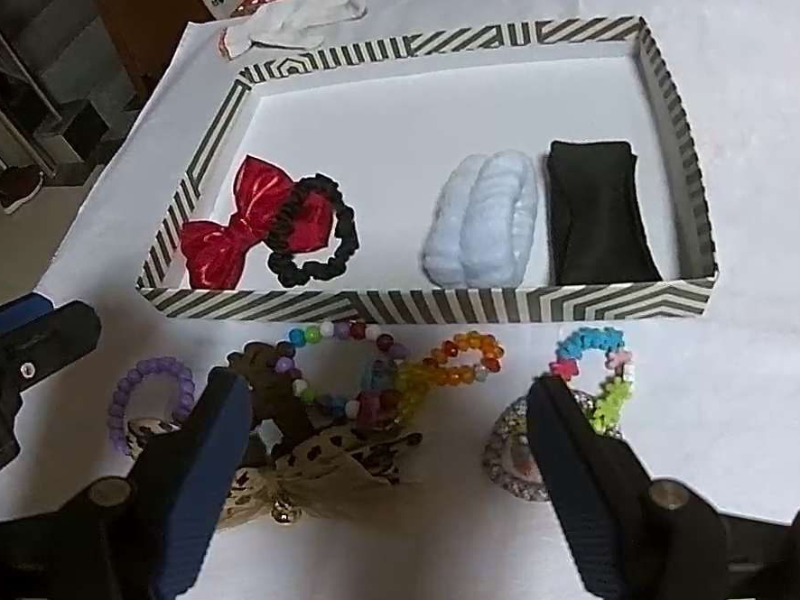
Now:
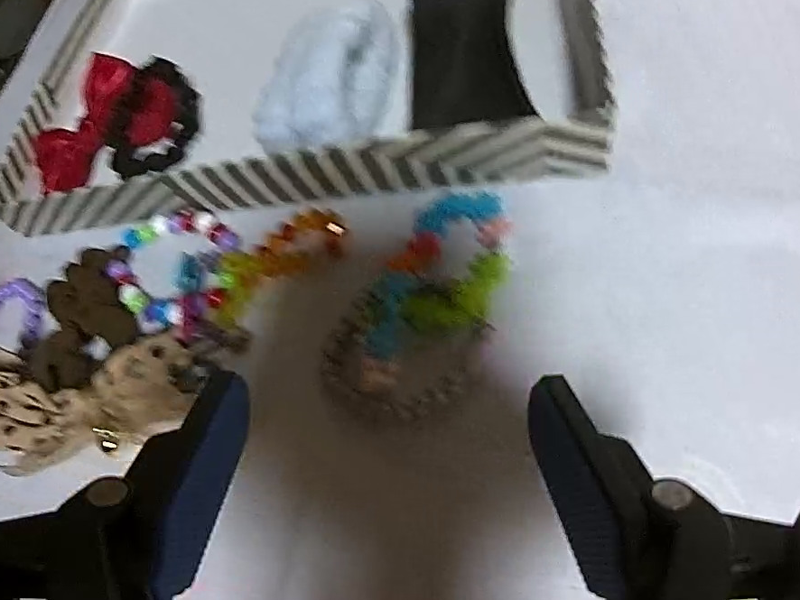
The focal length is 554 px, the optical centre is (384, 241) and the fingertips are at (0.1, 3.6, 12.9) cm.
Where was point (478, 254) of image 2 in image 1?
[607, 377]
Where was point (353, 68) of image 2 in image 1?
[513, 216]
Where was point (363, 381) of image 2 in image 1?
[524, 472]
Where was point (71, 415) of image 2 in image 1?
[249, 490]
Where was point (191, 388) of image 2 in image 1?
[380, 473]
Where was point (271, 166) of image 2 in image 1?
[450, 297]
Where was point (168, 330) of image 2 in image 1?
[343, 422]
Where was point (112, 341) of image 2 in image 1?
[285, 427]
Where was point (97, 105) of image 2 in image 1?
[250, 206]
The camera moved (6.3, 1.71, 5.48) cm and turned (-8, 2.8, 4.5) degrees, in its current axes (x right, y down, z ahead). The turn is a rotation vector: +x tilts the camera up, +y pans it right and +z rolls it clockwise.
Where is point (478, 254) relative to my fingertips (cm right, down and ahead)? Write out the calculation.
In image 1: (607, 377)
Lens distortion: too large to triangulate
Estimated depth ≈ 20.0 cm
Right of the camera = (x − centre x) × depth / focal length = (478 − 384) × 20.0 / 554 = 3.4 cm
Down from the camera = (y − centre y) × depth / focal length = (254 − 241) × 20.0 / 554 = 0.5 cm
From the fingertips = (right, down, depth) − fingertips = (3.4, 0.5, 20.0) − (0.1, 3.6, 12.9) = (3.3, -3.1, 7.1) cm
Between the fingers? no
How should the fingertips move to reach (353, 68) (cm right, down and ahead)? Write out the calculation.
In image 1: (513, 216)
Lens distortion: small
Without the rotation = (513, 216) rotated by (8, -2.8, -4.5) degrees = (481, 129)
Parallax in x = 481 − 353 = 128 px
Pixels from centre = 481 − 384 = 97 px
Depth = (focal length × move right − pixels from centre × move ahead) / parallax = (554 × 6.3 − 97 × 5.48) / 128 = (3490.2 − 531.56) / 128 = 2958.64 / 128 = 23.1 cm
Right of the camera ≈ -1.3 cm
Down from the camera ≈ -7.5 cm
From the fingertips = (right, down, depth) − fingertips = (-1.3, -7.5, 23.1) − (0.1, 3.6, 12.9) = (-1.4, -11.1, 10.2) cm
Between the fingers? no
